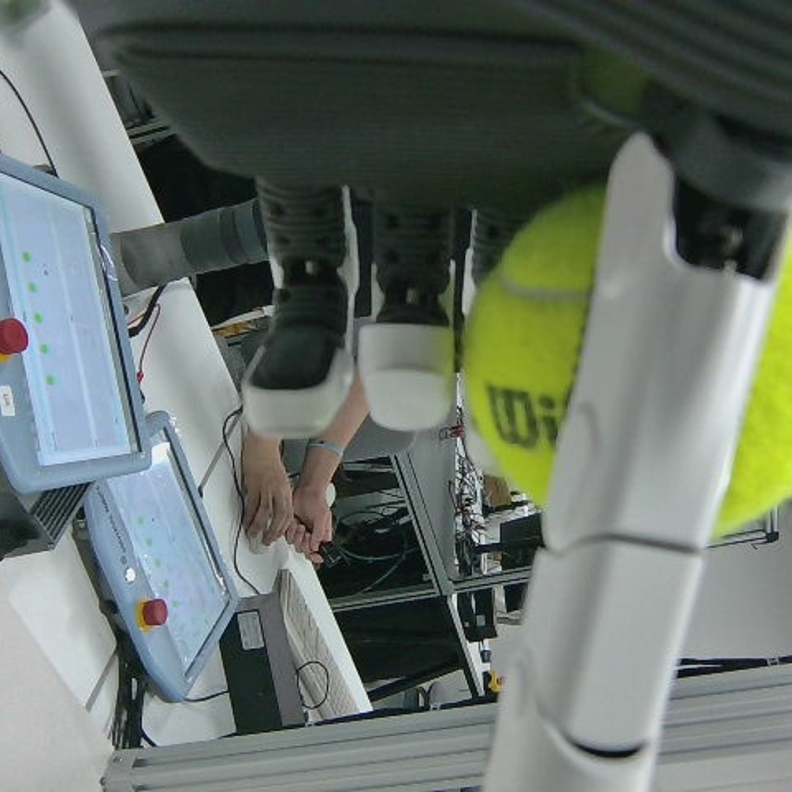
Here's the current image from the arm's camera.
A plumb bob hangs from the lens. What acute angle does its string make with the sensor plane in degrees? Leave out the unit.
11
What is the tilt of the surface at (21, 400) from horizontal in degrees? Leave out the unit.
2
